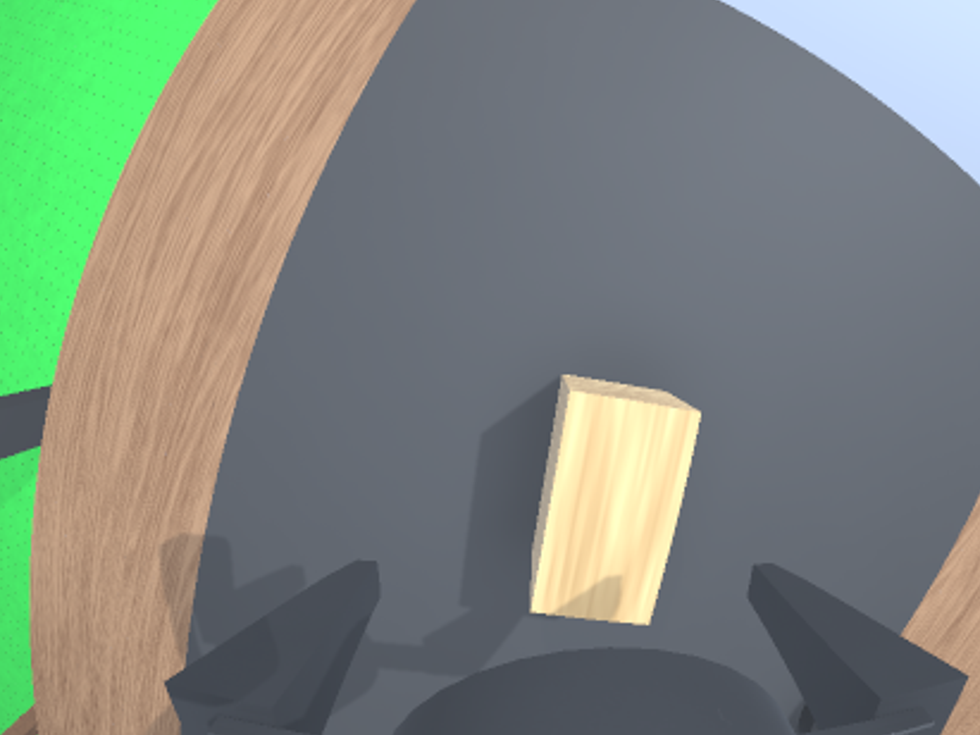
[request] 0.03 m forward along the gripper axis — would that still leave it short of the block at (609, 499)?
(A) Yes
(B) No
[reply] A
[request] The block at (609, 499) is on the left or the right of the end effector?
(A) left
(B) right
[reply] B
[request] How far apart are the fingertips and the spot at pixel (938, 454)?
(A) 0.248 m
(B) 0.059 m
(C) 0.121 m
[reply] A
